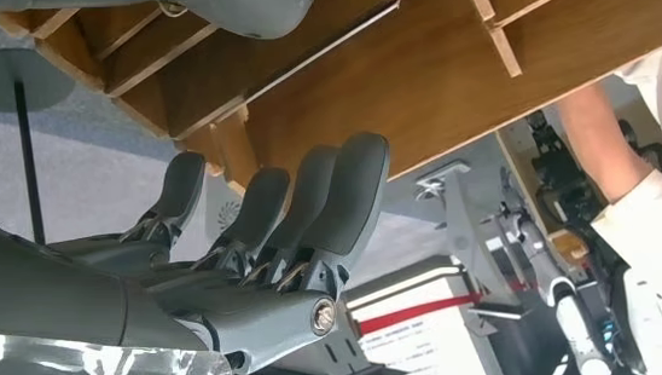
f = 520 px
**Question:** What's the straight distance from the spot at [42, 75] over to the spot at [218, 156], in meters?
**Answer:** 1.375 meters

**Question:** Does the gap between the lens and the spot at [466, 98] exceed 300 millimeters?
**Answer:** no

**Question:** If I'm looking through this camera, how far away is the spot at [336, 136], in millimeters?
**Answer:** 198 millimeters

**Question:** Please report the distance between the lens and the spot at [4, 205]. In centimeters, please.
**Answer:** 173.2 centimeters

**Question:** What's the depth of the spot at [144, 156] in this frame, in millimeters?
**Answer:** 1861 millimeters

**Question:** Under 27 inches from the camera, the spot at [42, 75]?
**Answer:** no

